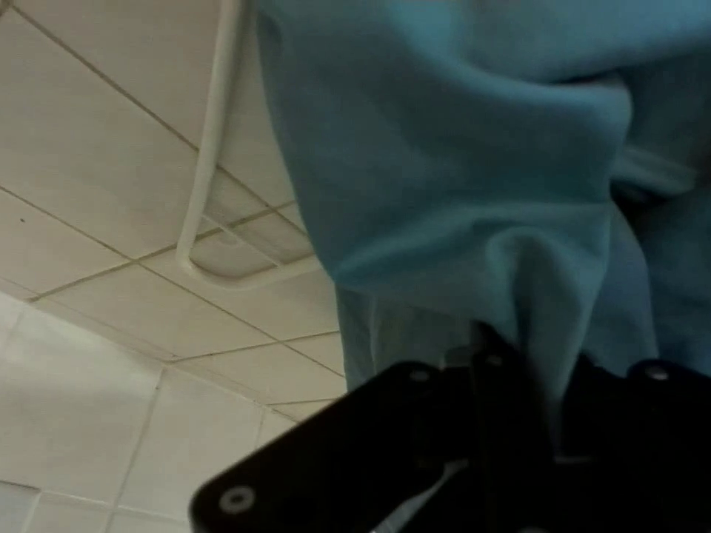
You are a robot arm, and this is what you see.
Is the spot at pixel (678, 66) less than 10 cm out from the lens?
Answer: No
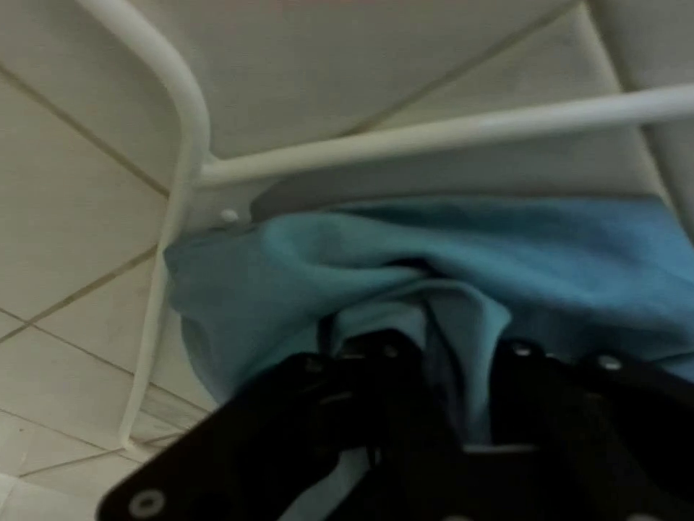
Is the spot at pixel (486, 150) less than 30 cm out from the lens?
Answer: Yes
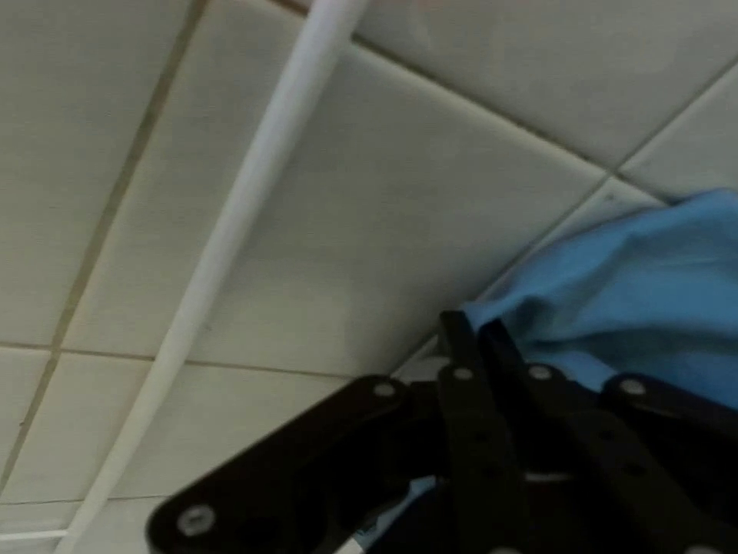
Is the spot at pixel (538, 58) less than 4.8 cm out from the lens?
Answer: No
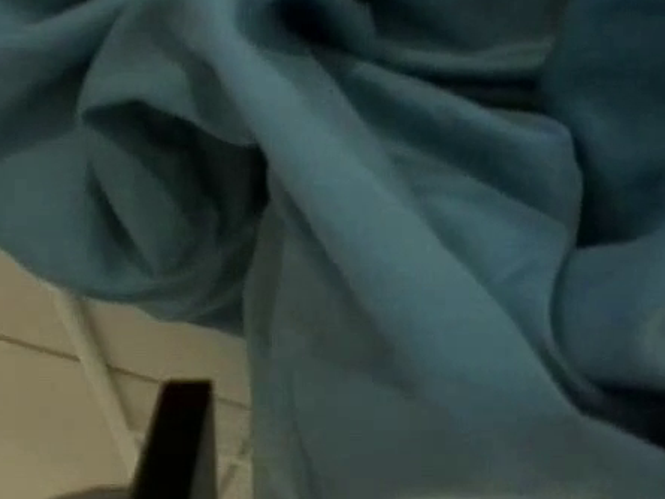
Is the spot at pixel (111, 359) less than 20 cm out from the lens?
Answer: No
